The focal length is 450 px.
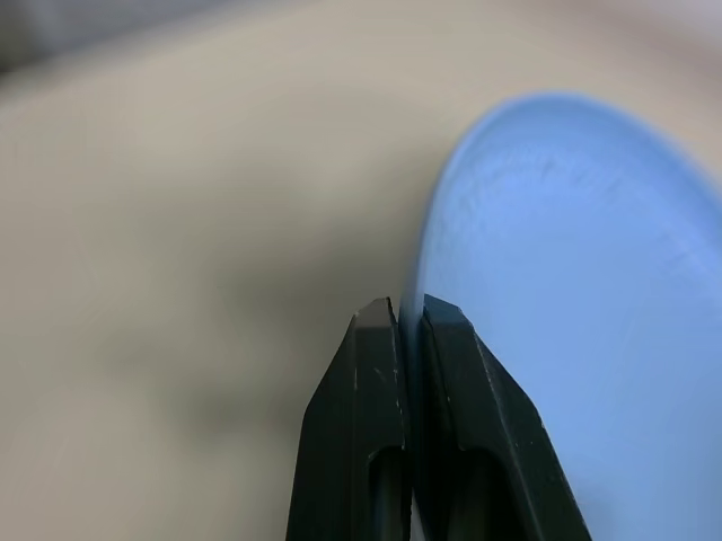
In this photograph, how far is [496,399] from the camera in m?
0.07

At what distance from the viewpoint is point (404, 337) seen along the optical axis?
8.6cm

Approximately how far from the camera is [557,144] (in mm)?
162

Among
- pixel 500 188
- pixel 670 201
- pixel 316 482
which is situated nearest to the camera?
pixel 316 482

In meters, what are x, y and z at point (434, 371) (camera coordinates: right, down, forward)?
(0.012, 0.016, 0.071)

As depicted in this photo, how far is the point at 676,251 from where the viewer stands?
7.27 inches

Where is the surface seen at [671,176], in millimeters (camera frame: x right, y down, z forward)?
(128, -39, 181)

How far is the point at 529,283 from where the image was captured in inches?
5.75

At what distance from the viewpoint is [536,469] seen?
60 millimetres

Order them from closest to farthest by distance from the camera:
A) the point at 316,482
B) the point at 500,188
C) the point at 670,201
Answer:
the point at 316,482, the point at 500,188, the point at 670,201

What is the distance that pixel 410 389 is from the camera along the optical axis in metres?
0.08

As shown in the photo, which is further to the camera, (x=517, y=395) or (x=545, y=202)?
(x=545, y=202)

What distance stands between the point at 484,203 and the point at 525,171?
2.5 centimetres

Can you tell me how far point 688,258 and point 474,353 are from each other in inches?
6.45

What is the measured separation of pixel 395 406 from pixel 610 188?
0.510 ft

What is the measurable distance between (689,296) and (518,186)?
96 mm

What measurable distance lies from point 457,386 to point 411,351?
0.02 metres

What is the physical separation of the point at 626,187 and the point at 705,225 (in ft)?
0.13

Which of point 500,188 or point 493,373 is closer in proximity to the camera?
point 493,373

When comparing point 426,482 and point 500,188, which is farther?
point 500,188

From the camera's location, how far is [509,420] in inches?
2.52

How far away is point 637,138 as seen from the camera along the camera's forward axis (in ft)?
0.58

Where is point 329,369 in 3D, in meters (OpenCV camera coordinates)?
(-0.005, 0.016, 0.073)
